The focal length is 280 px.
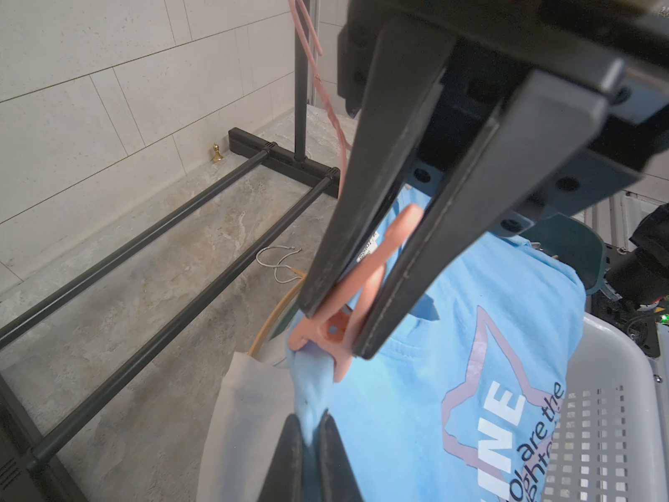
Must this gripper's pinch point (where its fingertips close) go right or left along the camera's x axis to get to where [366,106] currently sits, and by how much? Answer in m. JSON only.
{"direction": "right", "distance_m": 0.018}

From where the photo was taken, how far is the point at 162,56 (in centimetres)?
45.4

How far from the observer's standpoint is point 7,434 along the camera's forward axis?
0.230 m

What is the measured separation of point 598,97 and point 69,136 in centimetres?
56.0

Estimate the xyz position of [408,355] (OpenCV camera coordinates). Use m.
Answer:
(0.052, 0.071, 0.205)

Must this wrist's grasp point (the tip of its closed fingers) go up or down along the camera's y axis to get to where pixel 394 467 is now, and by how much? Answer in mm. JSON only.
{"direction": "down", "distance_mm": 57}

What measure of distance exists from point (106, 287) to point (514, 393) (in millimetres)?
496

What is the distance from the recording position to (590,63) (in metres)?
0.073

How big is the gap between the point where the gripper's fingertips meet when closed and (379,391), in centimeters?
9.1

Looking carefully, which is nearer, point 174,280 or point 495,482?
point 495,482

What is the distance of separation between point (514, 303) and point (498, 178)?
228 mm

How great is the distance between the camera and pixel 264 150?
23.32 inches

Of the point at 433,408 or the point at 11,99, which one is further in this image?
the point at 11,99

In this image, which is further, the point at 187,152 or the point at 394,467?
the point at 187,152

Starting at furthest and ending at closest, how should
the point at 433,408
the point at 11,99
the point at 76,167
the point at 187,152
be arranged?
the point at 187,152
the point at 76,167
the point at 11,99
the point at 433,408

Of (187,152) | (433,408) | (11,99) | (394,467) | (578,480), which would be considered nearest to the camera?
(394,467)

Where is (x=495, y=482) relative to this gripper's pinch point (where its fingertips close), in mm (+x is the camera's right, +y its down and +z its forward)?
(120, 97, 107)

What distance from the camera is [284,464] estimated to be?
2.63 inches

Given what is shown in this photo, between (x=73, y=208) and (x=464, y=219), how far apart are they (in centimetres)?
56.9

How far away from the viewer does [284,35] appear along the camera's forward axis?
0.671 metres

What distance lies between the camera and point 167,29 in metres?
0.447

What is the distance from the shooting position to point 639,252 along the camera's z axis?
445 mm

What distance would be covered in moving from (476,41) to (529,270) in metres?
0.266

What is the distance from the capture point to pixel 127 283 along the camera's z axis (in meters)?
0.382

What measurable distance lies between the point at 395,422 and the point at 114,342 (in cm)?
35.5

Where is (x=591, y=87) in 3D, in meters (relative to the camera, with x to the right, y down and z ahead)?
(0.059, -0.035, 0.073)

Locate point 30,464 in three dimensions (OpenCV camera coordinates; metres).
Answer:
(-0.274, 0.180, 0.219)
